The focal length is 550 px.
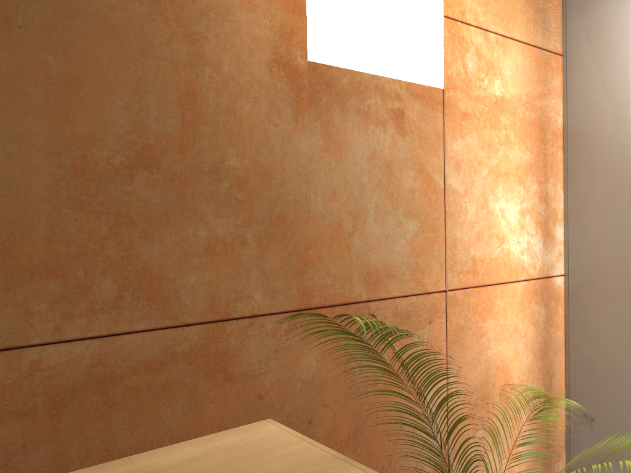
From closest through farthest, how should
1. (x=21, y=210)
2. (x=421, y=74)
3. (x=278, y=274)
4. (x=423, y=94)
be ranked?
(x=21, y=210) < (x=278, y=274) < (x=423, y=94) < (x=421, y=74)

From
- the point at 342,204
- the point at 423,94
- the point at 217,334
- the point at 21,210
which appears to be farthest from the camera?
the point at 423,94

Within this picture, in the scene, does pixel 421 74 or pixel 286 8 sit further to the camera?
pixel 421 74

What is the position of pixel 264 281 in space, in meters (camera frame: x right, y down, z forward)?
(-0.14, 0.12, 1.48)

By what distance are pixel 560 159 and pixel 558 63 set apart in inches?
16.5

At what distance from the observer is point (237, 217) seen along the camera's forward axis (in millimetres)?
1432

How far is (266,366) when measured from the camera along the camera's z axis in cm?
149

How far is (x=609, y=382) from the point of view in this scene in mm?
2286

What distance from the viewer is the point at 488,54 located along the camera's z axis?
2085mm

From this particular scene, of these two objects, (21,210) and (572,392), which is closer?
(21,210)

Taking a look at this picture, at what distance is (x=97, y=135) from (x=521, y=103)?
169cm

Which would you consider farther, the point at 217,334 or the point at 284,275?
the point at 284,275

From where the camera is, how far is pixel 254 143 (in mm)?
1461

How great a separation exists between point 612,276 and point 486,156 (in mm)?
768

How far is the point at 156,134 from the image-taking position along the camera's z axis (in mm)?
1298

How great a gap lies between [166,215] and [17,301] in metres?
0.37

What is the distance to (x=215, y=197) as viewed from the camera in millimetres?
1395

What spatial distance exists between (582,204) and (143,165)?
189 centimetres

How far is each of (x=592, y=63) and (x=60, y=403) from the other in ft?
7.64

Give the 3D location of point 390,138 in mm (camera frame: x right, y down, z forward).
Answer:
(243, -318, 1770)

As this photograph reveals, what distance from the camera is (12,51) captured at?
1115 mm

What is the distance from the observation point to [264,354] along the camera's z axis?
148 cm

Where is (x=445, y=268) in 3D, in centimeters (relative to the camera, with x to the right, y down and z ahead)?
(46, 11, 194)
